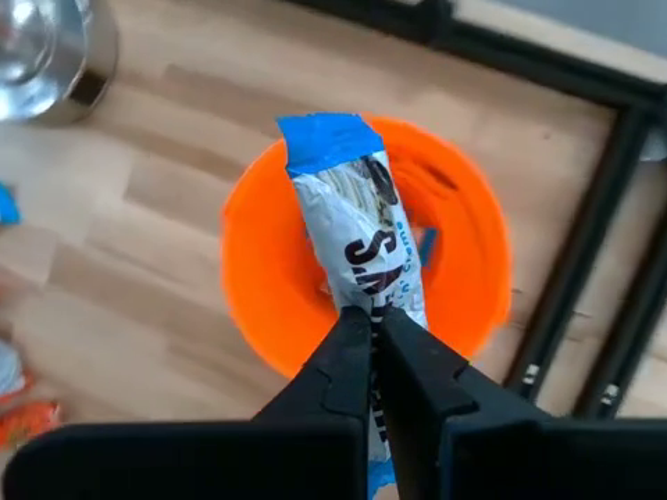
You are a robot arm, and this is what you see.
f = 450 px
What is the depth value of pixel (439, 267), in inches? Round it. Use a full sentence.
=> From the viewpoint of this photo, pixel (439, 267) is 12 inches away.
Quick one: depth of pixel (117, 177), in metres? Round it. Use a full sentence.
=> The camera is separated from pixel (117, 177) by 0.37 metres.
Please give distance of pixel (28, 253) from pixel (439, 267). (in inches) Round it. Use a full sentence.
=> A string stretched from pixel (28, 253) to pixel (439, 267) would measure 13 inches.
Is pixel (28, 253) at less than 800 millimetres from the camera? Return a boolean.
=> True
